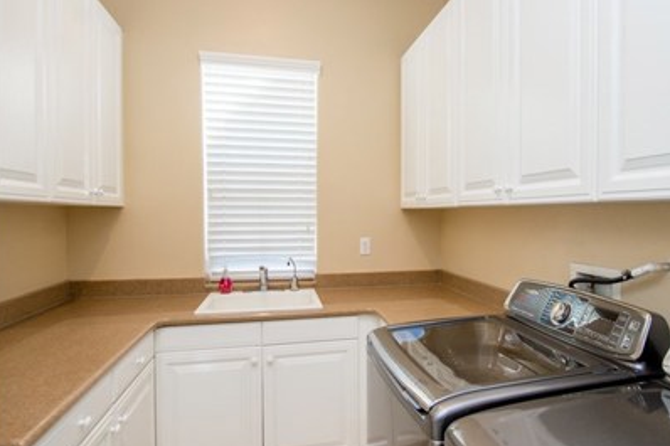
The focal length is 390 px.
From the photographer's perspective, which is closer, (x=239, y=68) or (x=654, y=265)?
(x=654, y=265)

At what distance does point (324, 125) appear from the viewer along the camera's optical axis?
2.53m

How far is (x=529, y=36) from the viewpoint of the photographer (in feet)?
3.96

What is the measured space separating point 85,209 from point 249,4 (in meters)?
1.52

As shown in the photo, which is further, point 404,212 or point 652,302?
point 404,212

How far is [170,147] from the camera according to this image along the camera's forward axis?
2.46 metres

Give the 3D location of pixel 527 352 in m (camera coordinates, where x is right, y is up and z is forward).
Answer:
(0.59, -0.39, 1.12)

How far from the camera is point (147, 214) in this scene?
245 cm

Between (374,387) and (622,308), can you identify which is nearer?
(622,308)

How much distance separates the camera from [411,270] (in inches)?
102

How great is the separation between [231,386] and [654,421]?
1705 millimetres

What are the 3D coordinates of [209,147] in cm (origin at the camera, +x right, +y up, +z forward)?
(-72, 45, 248)

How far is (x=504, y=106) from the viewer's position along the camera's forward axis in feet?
4.45

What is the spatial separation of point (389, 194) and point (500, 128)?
124cm

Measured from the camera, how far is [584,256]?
4.51 ft

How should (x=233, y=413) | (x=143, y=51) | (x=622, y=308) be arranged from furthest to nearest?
(x=143, y=51) > (x=233, y=413) > (x=622, y=308)

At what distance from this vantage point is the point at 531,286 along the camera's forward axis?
133 cm

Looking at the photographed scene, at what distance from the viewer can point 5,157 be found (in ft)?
4.47

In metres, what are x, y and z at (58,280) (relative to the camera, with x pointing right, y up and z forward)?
(-1.41, -0.30, 2.29)

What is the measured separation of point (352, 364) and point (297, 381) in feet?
0.92

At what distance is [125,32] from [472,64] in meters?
1.96

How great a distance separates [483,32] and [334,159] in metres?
1.25

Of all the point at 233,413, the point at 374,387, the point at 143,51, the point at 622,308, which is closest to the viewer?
the point at 622,308
